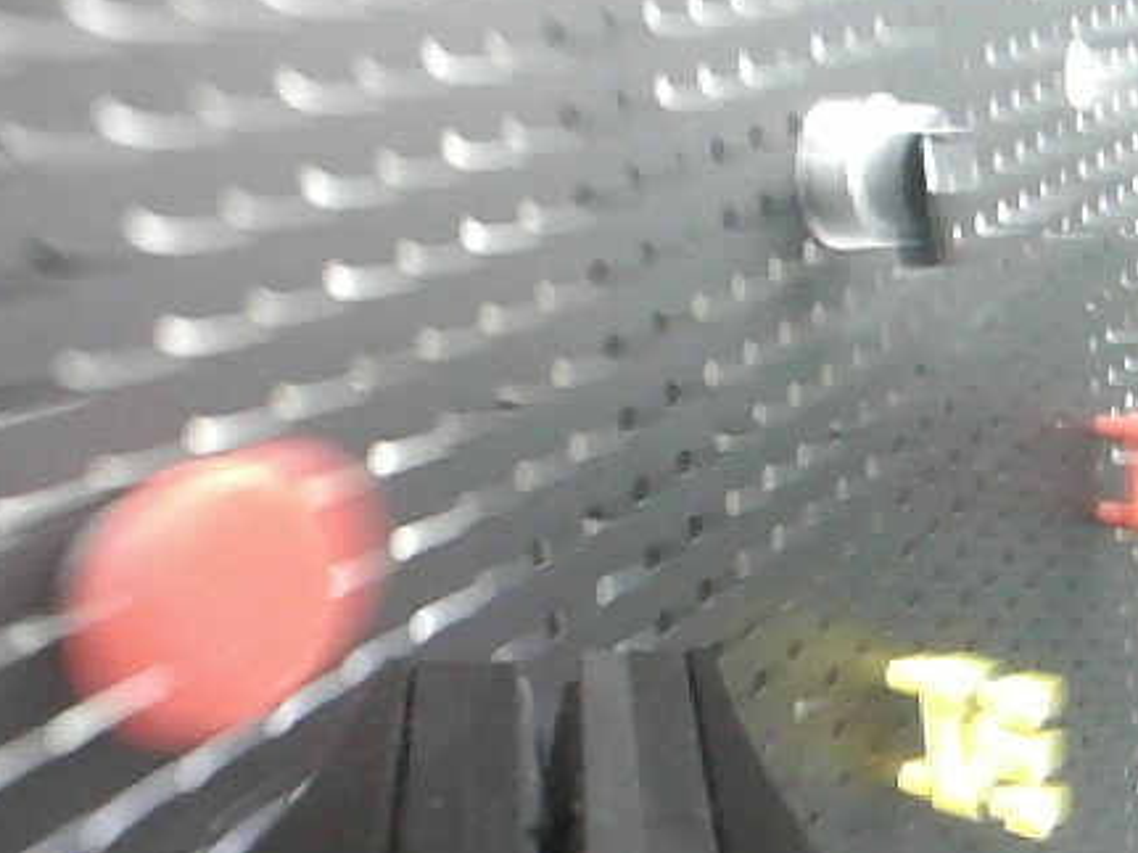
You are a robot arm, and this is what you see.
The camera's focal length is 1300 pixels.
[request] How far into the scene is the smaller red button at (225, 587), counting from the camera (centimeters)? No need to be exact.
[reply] 18 centimeters.
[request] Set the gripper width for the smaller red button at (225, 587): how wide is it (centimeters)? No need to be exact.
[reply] 4 centimeters.
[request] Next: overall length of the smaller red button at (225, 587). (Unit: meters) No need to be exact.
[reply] 0.06 meters.
